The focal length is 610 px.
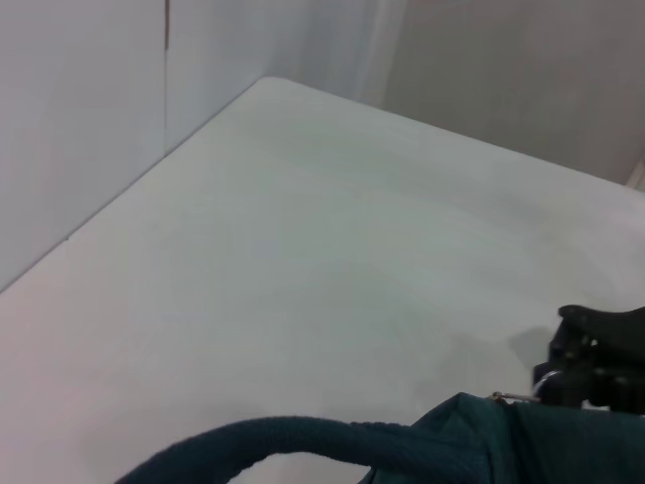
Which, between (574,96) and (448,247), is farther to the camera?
(574,96)

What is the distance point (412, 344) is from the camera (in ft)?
1.490

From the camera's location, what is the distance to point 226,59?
2.008 feet

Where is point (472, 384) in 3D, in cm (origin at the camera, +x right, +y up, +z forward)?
(11.0, -9.9, 43.5)

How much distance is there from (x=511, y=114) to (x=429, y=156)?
3.341 ft

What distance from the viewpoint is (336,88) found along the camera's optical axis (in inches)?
42.86

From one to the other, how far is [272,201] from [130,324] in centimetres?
18.6

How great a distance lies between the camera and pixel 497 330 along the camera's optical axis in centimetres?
48.1

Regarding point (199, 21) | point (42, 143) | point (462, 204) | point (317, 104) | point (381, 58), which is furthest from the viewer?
point (381, 58)

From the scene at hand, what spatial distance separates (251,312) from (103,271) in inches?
4.43

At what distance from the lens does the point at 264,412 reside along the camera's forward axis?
387 mm

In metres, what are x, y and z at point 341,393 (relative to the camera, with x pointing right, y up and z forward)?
(0.017, -0.099, 0.409)

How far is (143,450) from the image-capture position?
0.355 meters

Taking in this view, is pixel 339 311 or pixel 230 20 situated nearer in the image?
pixel 339 311

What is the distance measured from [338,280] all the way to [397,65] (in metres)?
1.194

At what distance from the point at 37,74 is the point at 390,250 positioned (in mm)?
303

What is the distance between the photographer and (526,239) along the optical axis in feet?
1.904

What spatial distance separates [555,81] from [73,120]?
1.353 metres

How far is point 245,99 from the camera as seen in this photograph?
26.93 inches

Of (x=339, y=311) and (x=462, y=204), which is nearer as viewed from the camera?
(x=339, y=311)

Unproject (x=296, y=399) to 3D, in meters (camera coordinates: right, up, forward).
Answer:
(-0.013, -0.100, 0.399)

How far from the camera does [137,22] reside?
0.445 m

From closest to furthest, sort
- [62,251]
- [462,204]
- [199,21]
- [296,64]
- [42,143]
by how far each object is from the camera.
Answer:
1. [42,143]
2. [62,251]
3. [199,21]
4. [462,204]
5. [296,64]
